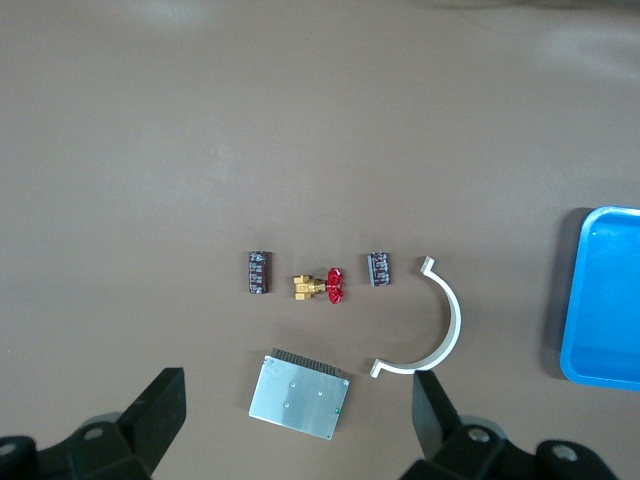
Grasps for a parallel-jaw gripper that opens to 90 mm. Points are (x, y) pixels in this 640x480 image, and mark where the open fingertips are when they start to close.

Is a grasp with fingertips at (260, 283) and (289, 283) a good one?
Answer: No

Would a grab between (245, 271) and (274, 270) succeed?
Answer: Yes

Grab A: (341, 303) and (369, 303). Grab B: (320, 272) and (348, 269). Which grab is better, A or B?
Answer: B

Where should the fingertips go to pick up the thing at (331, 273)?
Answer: [[320, 283], [349, 283]]

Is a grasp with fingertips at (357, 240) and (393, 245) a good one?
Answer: No

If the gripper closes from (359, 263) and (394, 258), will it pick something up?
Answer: Yes

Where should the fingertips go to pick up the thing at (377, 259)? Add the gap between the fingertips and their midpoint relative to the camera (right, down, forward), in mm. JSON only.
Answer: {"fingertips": [[362, 268], [393, 266]], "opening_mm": 46, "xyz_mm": [82, 35, 587]}

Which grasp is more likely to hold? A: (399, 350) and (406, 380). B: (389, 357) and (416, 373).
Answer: A

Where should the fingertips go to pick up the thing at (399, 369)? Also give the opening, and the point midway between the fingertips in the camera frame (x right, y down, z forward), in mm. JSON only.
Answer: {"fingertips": [[386, 350], [389, 374]], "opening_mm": 38, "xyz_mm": [100, 182, 598]}

